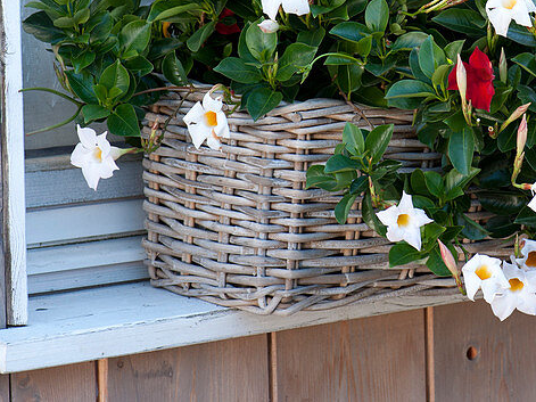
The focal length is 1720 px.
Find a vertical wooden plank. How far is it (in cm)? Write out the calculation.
Position in the image: (353, 360)
Edges: (274, 369), (423, 353)
Apparent span = sqrt((423 - 274)^2 + (369 - 353)^2) = 150 px
Real span ≈ 15.3 cm
Distance from the camera = focal length * real span / apparent span = 1720 * 15.3 / 150 = 175.4 cm
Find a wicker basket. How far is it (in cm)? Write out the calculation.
Position in the image: (270, 212)
Edges: (145, 189), (453, 285)
Apparent span = sqrt((453 - 145)^2 + (285 - 189)^2) = 323 px
Real span ≈ 30.2 cm
Distance from the camera = focal length * real span / apparent span = 1720 * 30.2 / 323 = 160.8 cm
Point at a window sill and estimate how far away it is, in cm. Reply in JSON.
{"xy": [206, 323], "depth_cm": 162.1}
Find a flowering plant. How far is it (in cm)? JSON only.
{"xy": [466, 5], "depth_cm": 158.8}
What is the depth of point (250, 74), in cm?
155.8
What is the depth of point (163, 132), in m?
1.648
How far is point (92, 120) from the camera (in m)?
1.596
